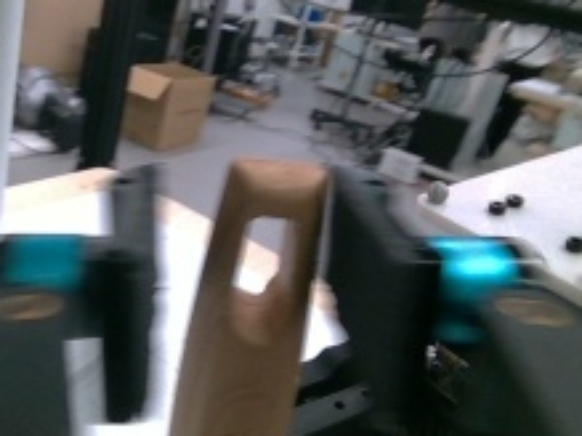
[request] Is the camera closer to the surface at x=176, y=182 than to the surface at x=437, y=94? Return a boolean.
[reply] true
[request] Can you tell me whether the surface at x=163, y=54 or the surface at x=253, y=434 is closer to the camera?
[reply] surface at x=253, y=434
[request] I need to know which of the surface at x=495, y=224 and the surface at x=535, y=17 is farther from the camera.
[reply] surface at x=535, y=17
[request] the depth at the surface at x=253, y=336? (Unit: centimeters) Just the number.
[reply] 10.0
